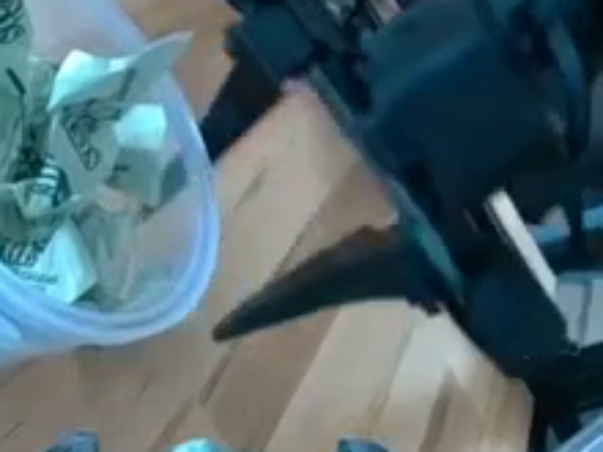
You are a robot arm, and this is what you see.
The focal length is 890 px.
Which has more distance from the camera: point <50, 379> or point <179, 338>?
point <179, 338>

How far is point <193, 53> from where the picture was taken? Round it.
46 cm

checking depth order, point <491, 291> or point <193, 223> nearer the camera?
point <193, 223>

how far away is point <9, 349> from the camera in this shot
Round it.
20 cm

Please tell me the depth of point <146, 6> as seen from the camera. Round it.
44 cm

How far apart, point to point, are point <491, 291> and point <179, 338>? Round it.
12 cm

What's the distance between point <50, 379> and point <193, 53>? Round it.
22 cm

